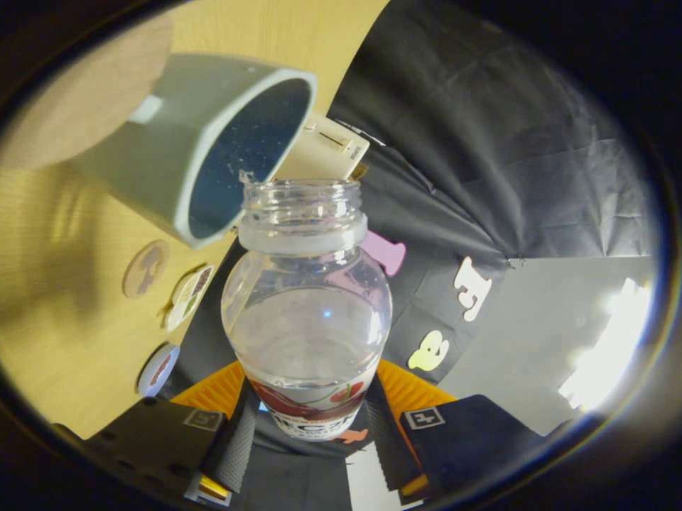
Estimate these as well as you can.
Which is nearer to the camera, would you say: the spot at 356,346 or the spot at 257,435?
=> The spot at 356,346
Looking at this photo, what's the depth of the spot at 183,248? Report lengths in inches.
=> 11.1 in
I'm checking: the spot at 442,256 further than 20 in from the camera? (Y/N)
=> Y
